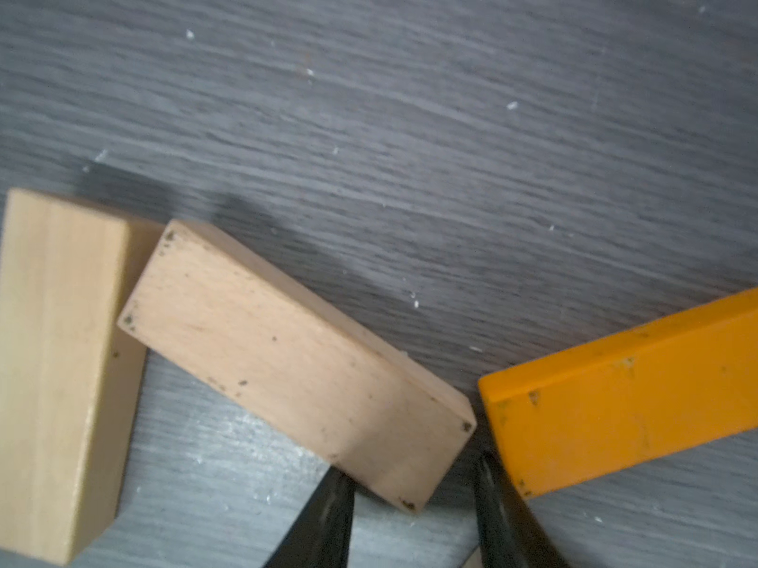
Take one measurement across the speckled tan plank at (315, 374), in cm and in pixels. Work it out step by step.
Actual size ≈ 8.7 cm
Endpoints: (146, 264), (452, 463)
Size in the image = √((452 - 146)² + (463 - 264)²) = 365 px
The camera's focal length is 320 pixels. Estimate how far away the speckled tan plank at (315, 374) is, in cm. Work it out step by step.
Depth = focal length · actual size / size in the image = 320 · 8.7 / 365 = 7.6 cm
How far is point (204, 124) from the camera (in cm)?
8.8
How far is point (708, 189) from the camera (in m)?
0.089
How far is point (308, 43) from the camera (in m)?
0.086
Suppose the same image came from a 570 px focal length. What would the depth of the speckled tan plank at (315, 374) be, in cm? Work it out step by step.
Depth = focal length · actual size / size in the image = 570 · 8.7 / 365 = 13.6 cm
